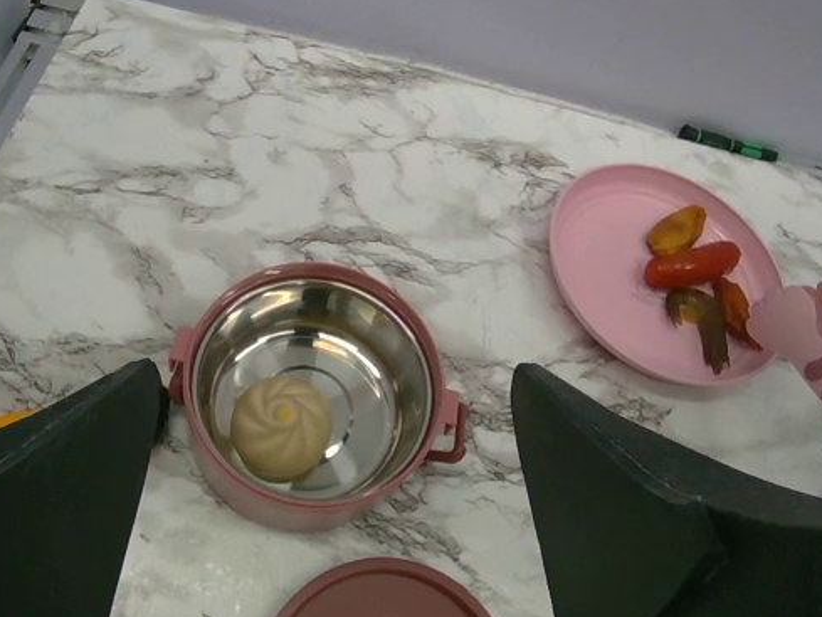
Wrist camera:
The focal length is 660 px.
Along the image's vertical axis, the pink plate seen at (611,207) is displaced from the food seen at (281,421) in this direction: up.
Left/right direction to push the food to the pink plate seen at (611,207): right.
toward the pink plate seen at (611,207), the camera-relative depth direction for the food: farther
